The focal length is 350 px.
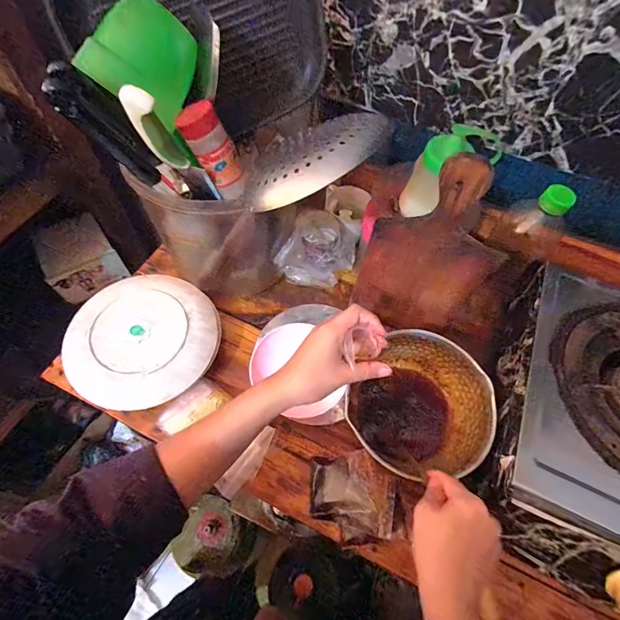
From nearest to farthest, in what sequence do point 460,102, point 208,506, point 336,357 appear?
point 336,357 → point 460,102 → point 208,506

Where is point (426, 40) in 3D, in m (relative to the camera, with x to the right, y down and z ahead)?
(0.149, -0.345, 0.450)

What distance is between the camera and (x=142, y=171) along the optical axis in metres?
0.372

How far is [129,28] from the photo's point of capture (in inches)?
12.65

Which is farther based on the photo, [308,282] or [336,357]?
[308,282]

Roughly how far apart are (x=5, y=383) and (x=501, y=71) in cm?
122.9

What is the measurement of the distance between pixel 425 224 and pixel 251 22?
305 mm

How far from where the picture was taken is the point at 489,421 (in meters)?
0.437

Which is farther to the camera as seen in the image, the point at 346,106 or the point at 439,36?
the point at 346,106

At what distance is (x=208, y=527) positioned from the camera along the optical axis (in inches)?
40.37

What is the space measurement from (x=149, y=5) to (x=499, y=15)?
380 mm

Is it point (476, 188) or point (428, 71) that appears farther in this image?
point (428, 71)

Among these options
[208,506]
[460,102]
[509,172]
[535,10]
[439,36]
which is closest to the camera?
[535,10]

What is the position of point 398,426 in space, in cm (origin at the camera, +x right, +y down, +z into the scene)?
(12.3, 16.3, 49.0)

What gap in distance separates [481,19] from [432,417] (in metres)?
0.505

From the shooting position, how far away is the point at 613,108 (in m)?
0.440

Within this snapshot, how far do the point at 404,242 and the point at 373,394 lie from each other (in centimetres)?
21.6

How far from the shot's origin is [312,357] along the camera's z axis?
0.341 metres

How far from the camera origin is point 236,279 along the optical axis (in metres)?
0.556

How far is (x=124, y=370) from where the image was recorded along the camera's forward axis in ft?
1.479

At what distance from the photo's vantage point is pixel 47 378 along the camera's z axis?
1.606 feet

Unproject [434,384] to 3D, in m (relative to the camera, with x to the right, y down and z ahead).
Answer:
(0.185, 0.111, 0.522)

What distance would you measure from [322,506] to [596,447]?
0.321m
